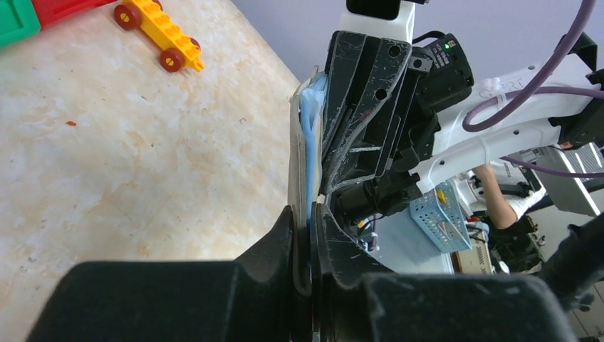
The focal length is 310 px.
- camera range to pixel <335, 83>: 8.5 inches.
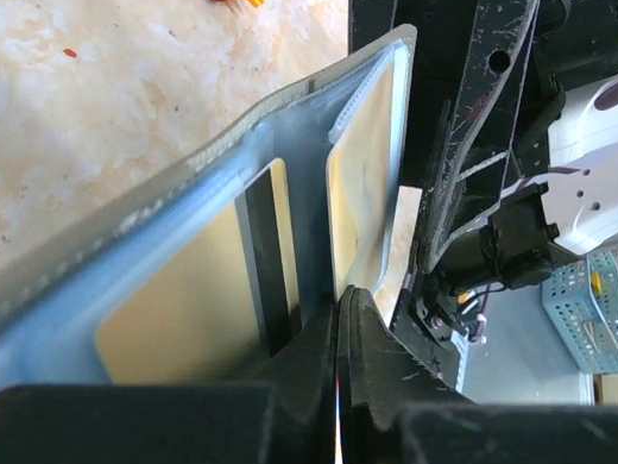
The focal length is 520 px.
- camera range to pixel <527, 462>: 1.2 inches.
